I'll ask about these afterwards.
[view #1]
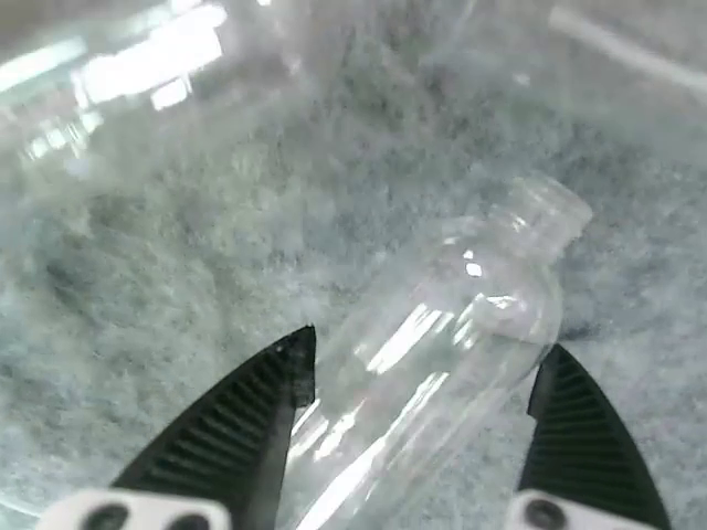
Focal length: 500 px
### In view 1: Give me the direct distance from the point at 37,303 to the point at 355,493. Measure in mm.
Approximately 118 millimetres.

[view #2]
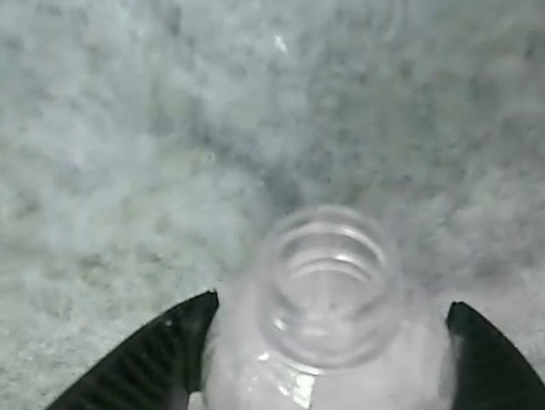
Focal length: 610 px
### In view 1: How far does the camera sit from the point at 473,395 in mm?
Approximately 152 millimetres.

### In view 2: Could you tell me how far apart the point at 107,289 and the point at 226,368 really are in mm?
Approximately 56 millimetres.

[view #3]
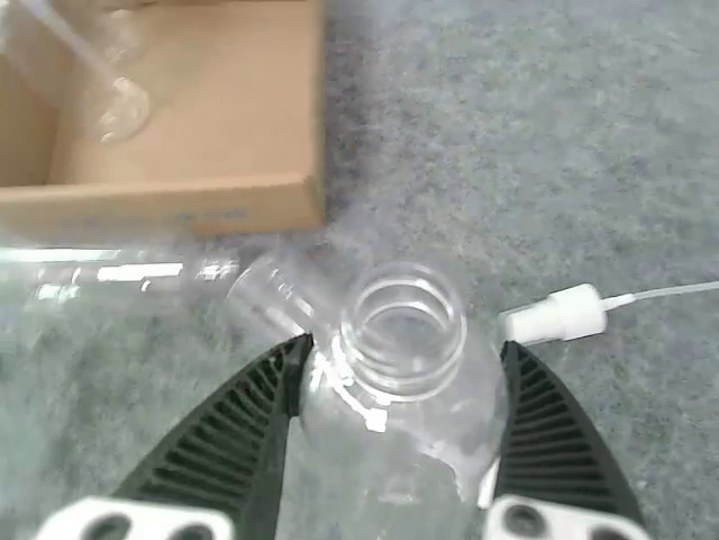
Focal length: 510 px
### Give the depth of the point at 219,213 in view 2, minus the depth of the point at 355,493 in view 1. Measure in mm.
-32 millimetres.

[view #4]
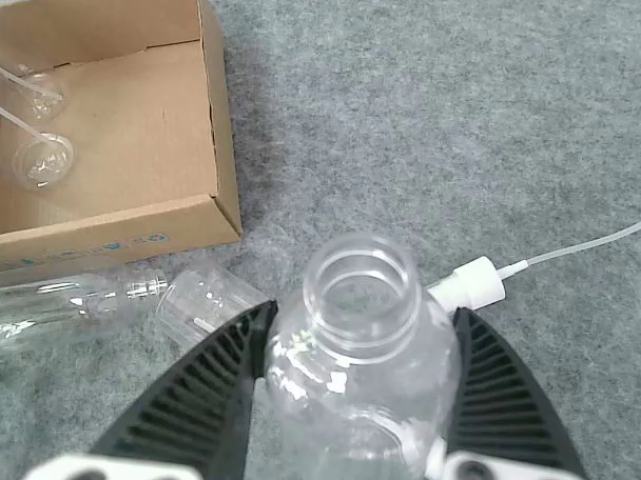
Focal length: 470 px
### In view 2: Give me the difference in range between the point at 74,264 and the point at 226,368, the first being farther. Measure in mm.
Approximately 39 millimetres.

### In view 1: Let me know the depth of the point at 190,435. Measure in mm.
Approximately 95 millimetres.

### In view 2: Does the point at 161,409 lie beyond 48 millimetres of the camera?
Yes.

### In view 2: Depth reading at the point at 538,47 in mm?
Approximately 98 millimetres.

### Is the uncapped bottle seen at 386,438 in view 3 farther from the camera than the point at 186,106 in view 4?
No.

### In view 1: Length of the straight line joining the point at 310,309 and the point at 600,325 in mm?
Approximately 84 millimetres.

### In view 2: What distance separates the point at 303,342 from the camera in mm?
Approximately 104 millimetres.

